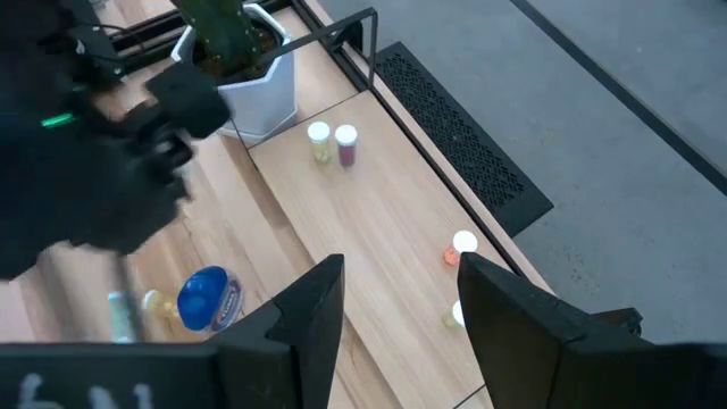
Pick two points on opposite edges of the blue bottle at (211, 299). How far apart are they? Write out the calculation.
Physical size ≈ 7.0 cm
Endpoints: (186, 325), (234, 277)
Apparent size = √((234 − 186)² + (325 − 277)²) = 68 px
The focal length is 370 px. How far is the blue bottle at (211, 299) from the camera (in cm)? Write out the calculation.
Distance from the camera = focal length × physical size ÷ apparent size = 370 × 7.0 ÷ 68 = 38.1 cm
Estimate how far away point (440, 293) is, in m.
0.435
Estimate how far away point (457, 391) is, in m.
0.395
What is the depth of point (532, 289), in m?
0.079
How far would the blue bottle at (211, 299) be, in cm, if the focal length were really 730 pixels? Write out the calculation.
Distance from the camera = focal length × physical size ÷ apparent size = 730 × 7.0 ÷ 68 = 75.1 cm
